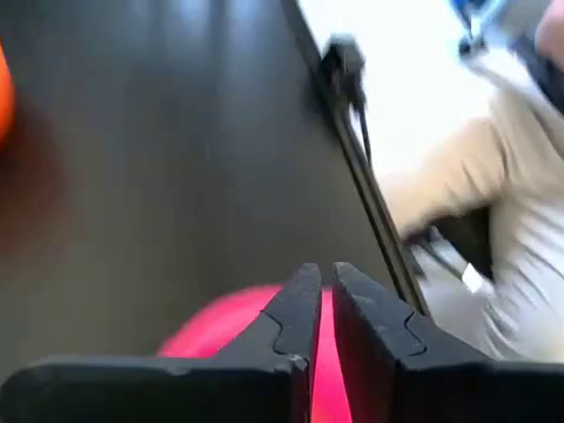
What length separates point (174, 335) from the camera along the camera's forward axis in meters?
0.268

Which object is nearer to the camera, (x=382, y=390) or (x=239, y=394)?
(x=239, y=394)

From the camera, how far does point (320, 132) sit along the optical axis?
38.4 centimetres

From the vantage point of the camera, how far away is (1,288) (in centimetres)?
24.7

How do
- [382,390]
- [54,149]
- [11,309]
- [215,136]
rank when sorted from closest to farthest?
[382,390]
[11,309]
[54,149]
[215,136]

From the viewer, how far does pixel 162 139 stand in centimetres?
32.7

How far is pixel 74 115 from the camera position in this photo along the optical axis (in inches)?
12.24

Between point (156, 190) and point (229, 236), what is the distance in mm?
70

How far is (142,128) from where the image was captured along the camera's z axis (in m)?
0.326

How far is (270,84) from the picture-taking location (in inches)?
15.34

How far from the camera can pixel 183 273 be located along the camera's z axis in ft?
0.944

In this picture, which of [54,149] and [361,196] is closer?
[54,149]

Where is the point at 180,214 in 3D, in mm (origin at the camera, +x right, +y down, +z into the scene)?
(-82, 2, 306)

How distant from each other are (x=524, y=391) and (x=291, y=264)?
0.286 meters

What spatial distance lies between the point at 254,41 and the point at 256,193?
17.9cm

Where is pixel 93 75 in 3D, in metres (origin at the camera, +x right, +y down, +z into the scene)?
(-0.166, -0.119, 0.330)

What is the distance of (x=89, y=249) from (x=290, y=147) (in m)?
0.196
